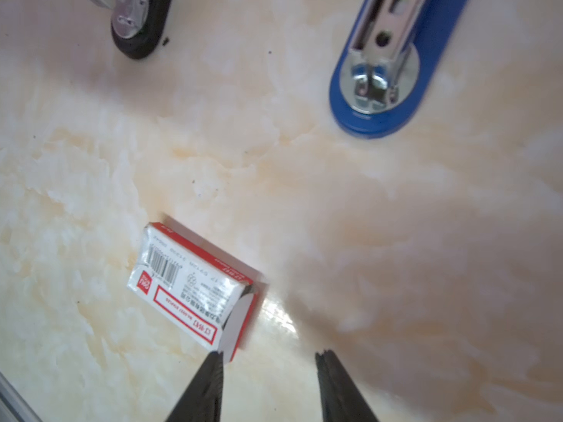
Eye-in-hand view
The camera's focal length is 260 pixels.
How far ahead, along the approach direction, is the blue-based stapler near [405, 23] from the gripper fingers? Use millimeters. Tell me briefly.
37 mm or so.
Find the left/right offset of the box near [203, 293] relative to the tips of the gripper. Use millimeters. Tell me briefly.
Best guess: 32 mm left.
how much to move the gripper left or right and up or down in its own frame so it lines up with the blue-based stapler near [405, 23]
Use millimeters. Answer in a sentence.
The gripper should go 45 mm right and 103 mm up.
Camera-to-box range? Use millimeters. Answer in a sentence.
It's 132 mm away.
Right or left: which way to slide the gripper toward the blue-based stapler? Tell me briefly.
Easy: right.
